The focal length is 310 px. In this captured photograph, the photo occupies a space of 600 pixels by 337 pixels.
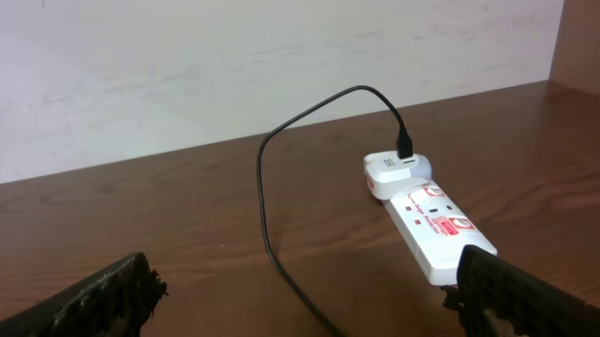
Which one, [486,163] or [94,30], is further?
[94,30]

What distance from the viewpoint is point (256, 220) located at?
39.2 centimetres

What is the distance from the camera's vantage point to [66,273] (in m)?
0.364

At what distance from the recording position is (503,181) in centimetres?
38.1

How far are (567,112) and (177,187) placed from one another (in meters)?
0.661

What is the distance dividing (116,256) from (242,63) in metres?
0.372

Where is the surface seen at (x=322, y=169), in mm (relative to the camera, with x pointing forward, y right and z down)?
(475, 39, 4)

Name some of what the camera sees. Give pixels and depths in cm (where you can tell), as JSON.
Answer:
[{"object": "charger cable", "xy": [264, 230]}, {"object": "white wall", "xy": [234, 65], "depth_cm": 55.5}, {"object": "socket", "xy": [427, 220], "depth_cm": 30.8}]

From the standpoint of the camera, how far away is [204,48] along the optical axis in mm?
535

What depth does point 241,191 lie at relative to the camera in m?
0.458

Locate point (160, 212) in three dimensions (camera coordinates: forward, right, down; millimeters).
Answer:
(446, -201, 66)

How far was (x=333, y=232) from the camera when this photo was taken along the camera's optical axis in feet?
1.151

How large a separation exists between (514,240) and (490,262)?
27.9 centimetres

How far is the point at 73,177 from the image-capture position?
0.603 metres

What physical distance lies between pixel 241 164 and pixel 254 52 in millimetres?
203

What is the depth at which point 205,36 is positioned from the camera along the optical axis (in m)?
0.526

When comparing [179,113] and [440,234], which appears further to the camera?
[179,113]

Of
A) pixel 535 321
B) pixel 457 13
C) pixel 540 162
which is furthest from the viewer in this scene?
pixel 457 13
